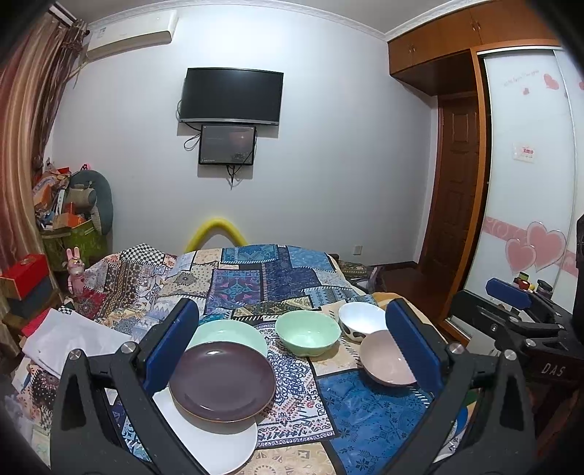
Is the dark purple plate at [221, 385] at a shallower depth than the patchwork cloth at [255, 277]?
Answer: Yes.
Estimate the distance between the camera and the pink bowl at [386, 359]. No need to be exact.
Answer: Around 0.41 m.
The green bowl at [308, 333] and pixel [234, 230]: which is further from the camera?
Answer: Pixel [234, 230].
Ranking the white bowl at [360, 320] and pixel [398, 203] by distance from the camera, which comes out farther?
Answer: Pixel [398, 203].
